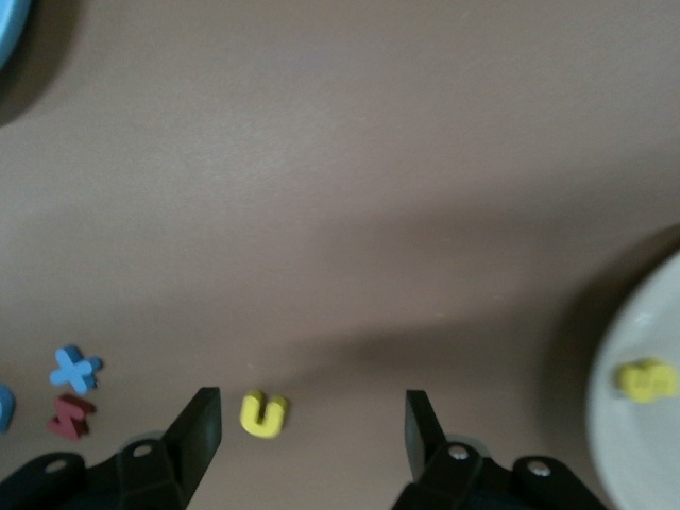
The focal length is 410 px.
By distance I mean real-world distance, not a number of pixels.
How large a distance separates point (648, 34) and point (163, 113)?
0.240 m

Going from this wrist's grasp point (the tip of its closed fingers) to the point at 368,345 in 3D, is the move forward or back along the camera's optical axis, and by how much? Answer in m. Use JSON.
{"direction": "forward", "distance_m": 0.067}

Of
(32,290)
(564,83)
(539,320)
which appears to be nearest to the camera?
(564,83)

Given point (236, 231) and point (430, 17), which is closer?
point (430, 17)

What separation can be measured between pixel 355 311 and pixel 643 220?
0.152 metres

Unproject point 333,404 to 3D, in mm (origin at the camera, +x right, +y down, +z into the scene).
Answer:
(-6, 86, 239)

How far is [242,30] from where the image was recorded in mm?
207

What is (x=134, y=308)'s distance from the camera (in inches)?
9.52

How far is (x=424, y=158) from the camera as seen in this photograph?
209 mm

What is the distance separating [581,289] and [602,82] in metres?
0.102

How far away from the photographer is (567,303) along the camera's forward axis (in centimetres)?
21.4

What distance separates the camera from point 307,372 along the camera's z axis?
0.779 feet

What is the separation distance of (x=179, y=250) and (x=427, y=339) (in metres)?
0.148

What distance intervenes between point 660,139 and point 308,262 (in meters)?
0.184

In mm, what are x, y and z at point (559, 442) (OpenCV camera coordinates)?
(121, 104, 228)

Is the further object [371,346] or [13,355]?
[13,355]

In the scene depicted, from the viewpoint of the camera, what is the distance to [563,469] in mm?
102

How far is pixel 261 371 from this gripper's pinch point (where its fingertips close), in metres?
0.085

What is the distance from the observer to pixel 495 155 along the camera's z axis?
205 mm

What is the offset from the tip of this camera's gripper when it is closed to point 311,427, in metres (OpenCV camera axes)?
(-0.008, 0.042, 0.080)

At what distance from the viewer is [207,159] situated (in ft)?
0.725

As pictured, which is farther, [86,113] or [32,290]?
[32,290]

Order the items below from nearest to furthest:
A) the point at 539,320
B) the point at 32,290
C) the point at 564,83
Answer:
1. the point at 564,83
2. the point at 539,320
3. the point at 32,290

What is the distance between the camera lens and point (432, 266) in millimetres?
218

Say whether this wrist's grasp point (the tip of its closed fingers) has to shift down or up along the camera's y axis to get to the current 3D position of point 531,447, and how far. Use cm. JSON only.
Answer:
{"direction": "down", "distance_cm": 4.8}

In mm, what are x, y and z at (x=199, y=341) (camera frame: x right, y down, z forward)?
(-84, 50, 241)

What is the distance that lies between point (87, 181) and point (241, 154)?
0.302 ft
